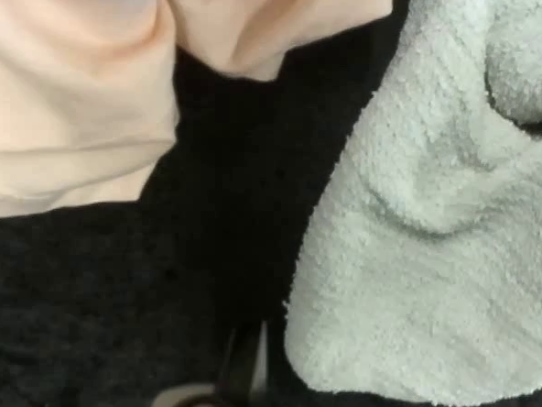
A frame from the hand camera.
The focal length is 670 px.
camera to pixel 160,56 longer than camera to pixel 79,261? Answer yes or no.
No.

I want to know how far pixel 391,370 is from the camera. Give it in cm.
23.0 cm.

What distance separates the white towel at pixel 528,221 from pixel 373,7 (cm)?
8.4 cm.

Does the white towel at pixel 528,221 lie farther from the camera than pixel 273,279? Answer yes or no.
No.

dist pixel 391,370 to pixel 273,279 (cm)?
5.6 cm.

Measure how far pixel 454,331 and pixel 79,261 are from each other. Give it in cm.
13.2 cm.

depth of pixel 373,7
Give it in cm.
21.3 cm.

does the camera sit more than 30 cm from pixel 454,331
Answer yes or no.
No.

